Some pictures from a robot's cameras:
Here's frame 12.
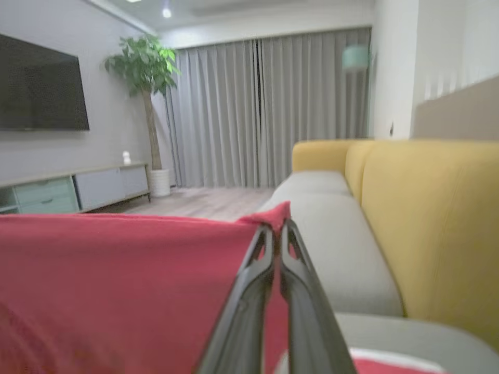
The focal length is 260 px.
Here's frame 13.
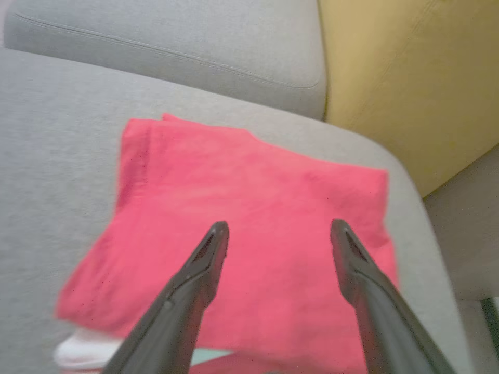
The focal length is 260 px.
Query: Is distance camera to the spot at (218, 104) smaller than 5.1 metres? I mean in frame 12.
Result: yes
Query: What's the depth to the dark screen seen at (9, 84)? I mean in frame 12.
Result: 2.13 metres
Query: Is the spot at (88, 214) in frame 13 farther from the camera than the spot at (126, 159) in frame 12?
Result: no
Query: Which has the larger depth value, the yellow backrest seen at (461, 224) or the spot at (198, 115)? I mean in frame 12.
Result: the spot at (198, 115)
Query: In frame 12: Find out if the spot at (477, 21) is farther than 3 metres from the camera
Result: no
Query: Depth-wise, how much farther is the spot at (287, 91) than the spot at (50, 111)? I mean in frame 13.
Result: 0.19 metres
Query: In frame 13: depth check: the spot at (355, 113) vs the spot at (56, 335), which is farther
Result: the spot at (355, 113)
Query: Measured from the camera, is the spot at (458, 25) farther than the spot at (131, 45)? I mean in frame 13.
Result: no
